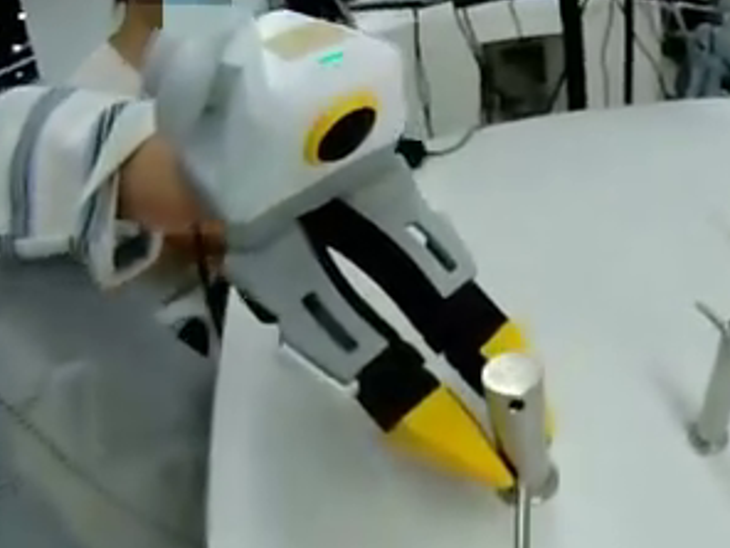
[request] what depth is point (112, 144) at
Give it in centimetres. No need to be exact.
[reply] 21 centimetres.
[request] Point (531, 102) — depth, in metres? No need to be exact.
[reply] 2.36 metres.
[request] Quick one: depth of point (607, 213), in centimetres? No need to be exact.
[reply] 35 centimetres.
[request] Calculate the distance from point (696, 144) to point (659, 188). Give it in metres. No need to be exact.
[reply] 0.12 metres.
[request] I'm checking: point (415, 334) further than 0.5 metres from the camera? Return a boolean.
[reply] False
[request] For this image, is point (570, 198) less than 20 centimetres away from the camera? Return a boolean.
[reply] False
